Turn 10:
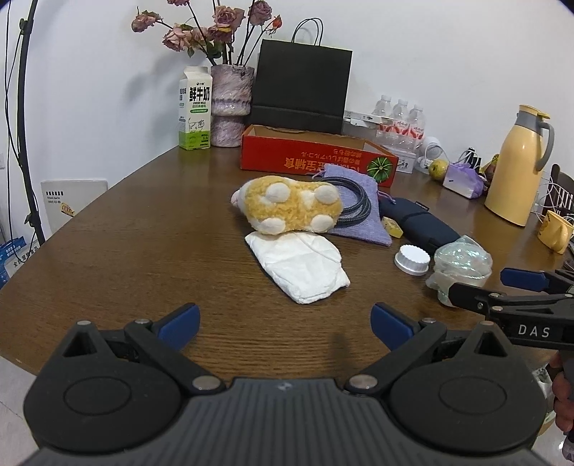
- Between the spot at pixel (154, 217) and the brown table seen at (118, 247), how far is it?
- 0.075 m
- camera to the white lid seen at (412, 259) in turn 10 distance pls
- 0.265 m
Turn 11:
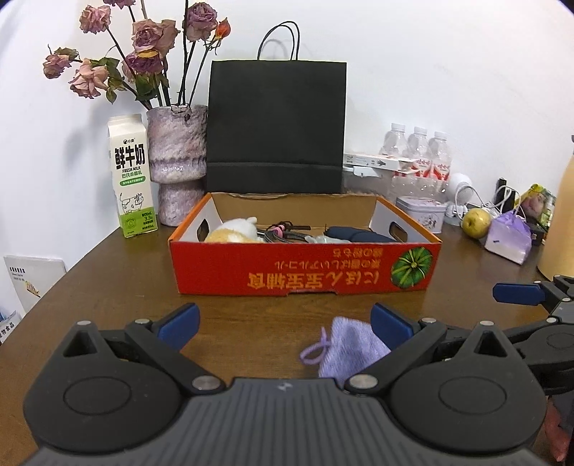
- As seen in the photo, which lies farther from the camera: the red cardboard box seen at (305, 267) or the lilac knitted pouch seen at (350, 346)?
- the red cardboard box
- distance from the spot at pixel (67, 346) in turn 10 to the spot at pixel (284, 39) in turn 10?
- 0.890 m
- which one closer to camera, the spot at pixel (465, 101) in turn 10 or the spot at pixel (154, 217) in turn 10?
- the spot at pixel (154, 217) in turn 10
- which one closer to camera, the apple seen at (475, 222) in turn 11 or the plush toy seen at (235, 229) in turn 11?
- the plush toy
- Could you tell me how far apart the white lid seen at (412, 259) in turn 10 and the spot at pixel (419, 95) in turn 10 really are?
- 0.777 m
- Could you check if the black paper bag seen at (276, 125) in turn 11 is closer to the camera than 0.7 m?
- yes
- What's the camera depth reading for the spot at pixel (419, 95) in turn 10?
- 0.743 m
